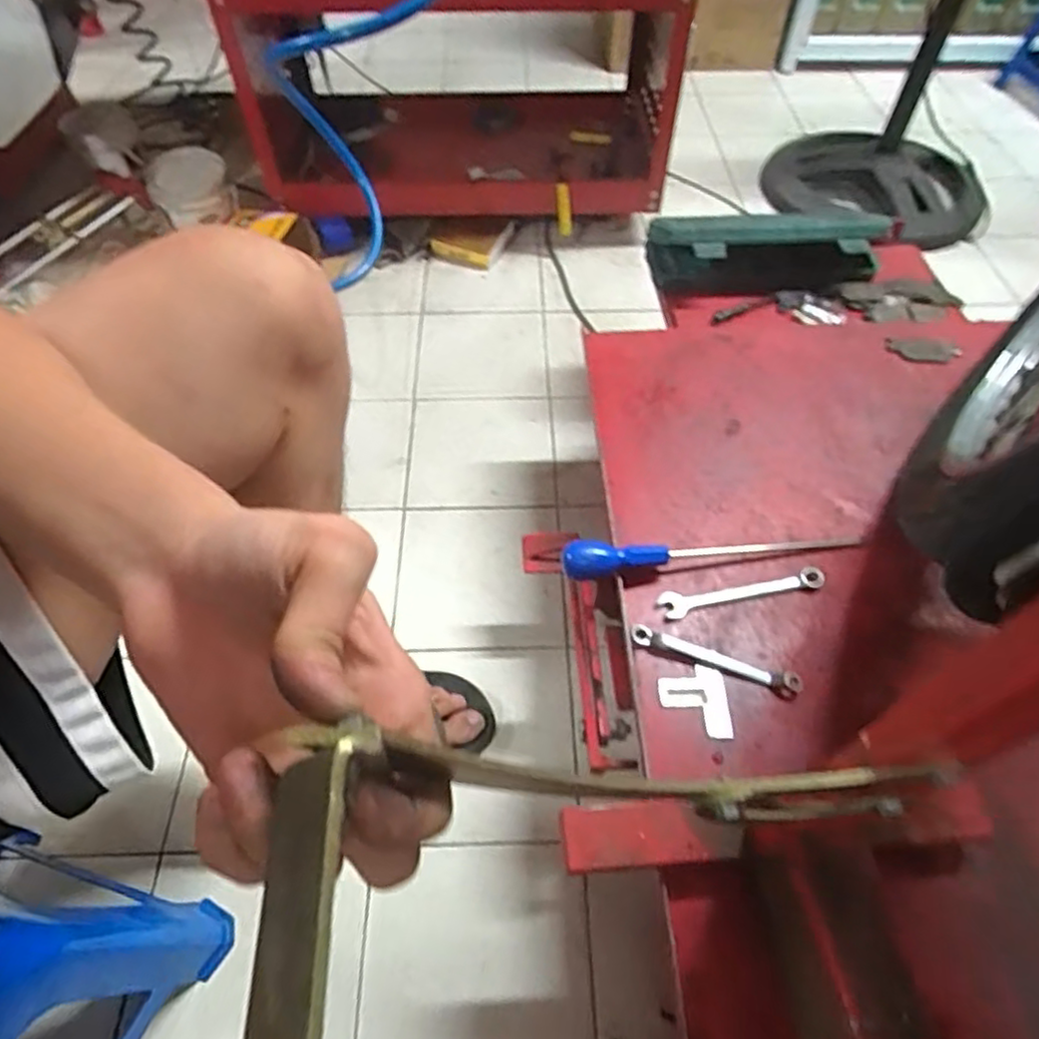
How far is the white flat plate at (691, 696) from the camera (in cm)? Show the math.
Edges: (659, 702), (728, 702)
Physical span across the view ≈ 5.6 cm
Apparent span = 728 - 659 = 69 px
Focal length ≈ 660 px
Depth = focal length × physical span / apparent span = 660 × 5.6 / 69 = 53.6 cm
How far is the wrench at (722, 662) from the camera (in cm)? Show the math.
Edges: (630, 633), (800, 690)
Physical span across the view ≈ 15.0 cm
Apparent span = √((800 - 630)² + (690 - 633)²) = 179 px
Depth = focal length × physical span / apparent span = 660 × 15.0 / 179 = 55.3 cm
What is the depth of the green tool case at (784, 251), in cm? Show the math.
Edges: (646, 236), (893, 231)
Physical span across the view ≈ 30.8 cm
Apparent span = √((893 - 646)² + (236 - 231)²) = 247 px
Depth = focal length × physical span / apparent span = 660 × 30.8 / 247 = 82.3 cm
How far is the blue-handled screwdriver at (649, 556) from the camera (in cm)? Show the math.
Edges: (562, 548), (858, 546)
Physical span across the view ≈ 26.6 cm
Apparent span = √((858 - 562)² + (548 - 546)²) = 296 px
Depth = focal length × physical span / apparent span = 660 × 26.6 / 296 = 59.3 cm
